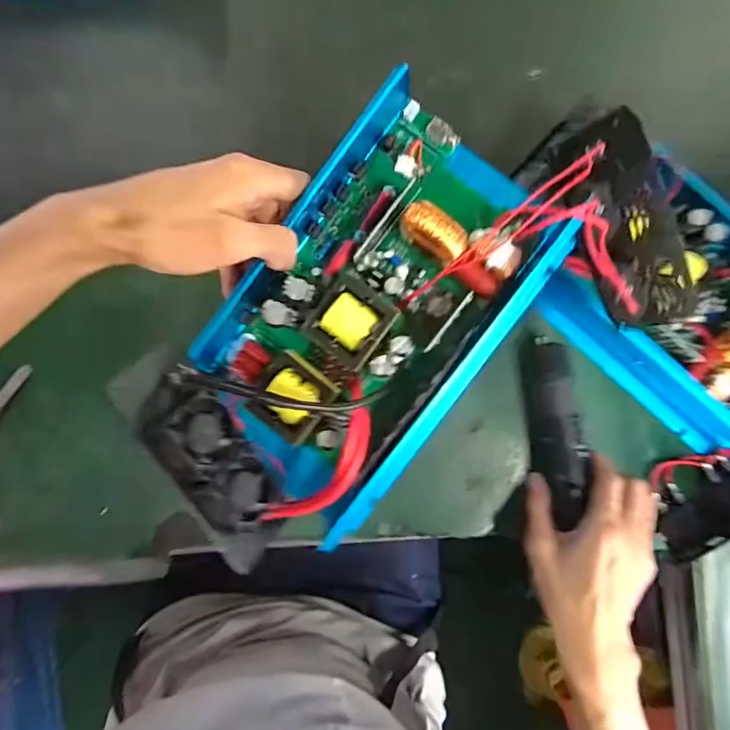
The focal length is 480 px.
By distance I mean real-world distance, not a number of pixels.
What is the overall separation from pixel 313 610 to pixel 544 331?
369 mm

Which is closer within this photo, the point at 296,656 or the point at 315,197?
the point at 315,197

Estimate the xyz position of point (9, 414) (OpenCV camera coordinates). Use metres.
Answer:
(-0.315, 0.044, 0.424)

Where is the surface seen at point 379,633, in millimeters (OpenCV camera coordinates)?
(16, 288, 513)

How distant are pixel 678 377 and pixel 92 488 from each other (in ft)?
1.712

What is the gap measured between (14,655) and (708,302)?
1.175m

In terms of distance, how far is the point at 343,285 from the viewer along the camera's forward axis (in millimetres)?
299

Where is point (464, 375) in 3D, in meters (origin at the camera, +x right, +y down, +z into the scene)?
(0.071, 0.008, 0.339)

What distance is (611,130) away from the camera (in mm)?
305

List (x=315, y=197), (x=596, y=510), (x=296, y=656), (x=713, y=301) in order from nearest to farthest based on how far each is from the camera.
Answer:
(x=315, y=197) < (x=596, y=510) < (x=713, y=301) < (x=296, y=656)

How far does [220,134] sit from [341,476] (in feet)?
1.326

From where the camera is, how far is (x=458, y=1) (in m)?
0.565

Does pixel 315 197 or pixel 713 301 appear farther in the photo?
pixel 713 301

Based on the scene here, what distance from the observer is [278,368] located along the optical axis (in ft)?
0.993

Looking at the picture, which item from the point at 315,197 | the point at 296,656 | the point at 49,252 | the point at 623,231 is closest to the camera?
the point at 49,252

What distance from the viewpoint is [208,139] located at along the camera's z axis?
50.3cm

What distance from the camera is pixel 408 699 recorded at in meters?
0.486

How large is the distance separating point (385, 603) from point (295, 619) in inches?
3.94

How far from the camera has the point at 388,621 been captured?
521 mm

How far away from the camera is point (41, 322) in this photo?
0.424 metres

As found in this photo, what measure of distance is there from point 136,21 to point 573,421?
0.585m

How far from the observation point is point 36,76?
48.0 centimetres

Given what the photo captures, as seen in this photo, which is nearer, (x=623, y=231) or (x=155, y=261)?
(x=155, y=261)
